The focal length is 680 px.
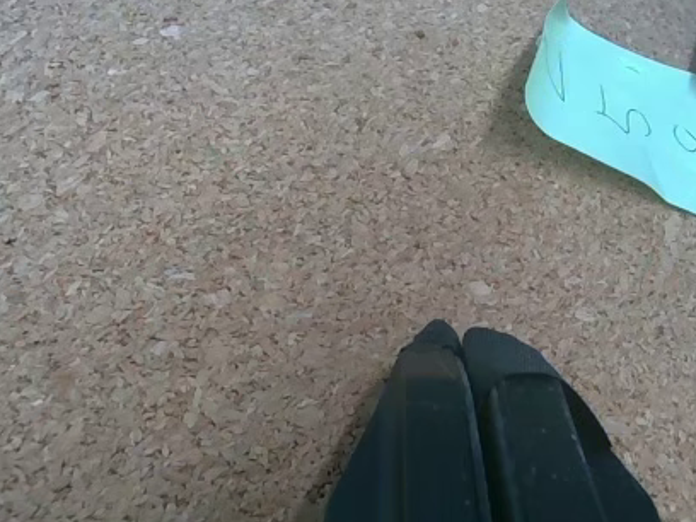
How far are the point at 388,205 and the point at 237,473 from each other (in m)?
0.056

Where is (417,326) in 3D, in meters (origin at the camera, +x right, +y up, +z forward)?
(0.011, -0.011, 0.110)

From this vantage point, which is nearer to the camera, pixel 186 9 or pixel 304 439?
pixel 304 439

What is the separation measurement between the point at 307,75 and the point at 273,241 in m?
0.045

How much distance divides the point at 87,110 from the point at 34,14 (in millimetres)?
31

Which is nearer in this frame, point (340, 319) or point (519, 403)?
point (519, 403)

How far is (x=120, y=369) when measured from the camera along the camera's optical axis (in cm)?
9.9

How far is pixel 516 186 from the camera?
0.436ft

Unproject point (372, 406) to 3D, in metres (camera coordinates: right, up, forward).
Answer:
(0.004, -0.022, 0.100)

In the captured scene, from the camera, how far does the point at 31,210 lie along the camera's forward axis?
4.50 inches

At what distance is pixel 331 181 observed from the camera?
127mm

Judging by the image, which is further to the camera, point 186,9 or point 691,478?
point 186,9

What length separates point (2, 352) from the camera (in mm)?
99

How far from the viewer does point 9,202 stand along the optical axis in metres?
0.115

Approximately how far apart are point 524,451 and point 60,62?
11.7 cm

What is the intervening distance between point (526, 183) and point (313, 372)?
0.061 meters

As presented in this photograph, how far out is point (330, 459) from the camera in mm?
95

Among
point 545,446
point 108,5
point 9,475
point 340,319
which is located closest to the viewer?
point 545,446

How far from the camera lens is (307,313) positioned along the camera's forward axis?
10.9 centimetres

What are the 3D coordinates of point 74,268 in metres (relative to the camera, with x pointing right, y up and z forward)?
(-0.043, -0.001, 0.109)

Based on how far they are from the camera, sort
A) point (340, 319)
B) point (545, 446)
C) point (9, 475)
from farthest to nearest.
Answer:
1. point (340, 319)
2. point (9, 475)
3. point (545, 446)

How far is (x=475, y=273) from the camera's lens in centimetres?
11.8
